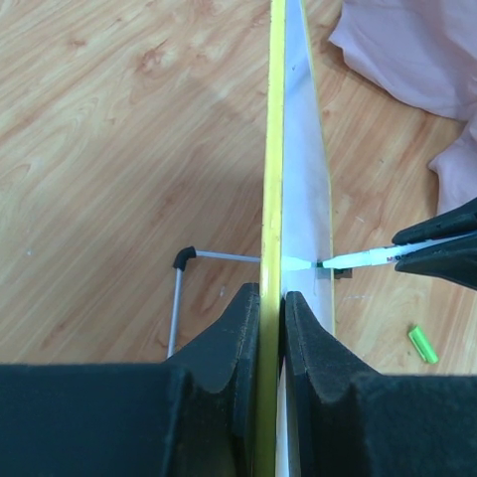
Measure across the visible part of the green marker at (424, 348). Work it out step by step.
True span ≈ 4.1 cm
Endpoints: (412, 329), (434, 363)
Apparent span = √((434 − 412)² + (363 − 329)²) = 40 px
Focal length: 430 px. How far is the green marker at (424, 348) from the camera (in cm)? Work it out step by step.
Depth = focal length × true span ÷ apparent span = 430 × 4.1 ÷ 40 = 44.1 cm
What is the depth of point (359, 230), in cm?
47.4
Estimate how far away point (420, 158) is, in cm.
54.7
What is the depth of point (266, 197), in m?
0.14
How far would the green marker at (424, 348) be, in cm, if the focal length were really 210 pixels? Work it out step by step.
Depth = focal length × true span ÷ apparent span = 210 × 4.1 ÷ 40 = 21.5 cm
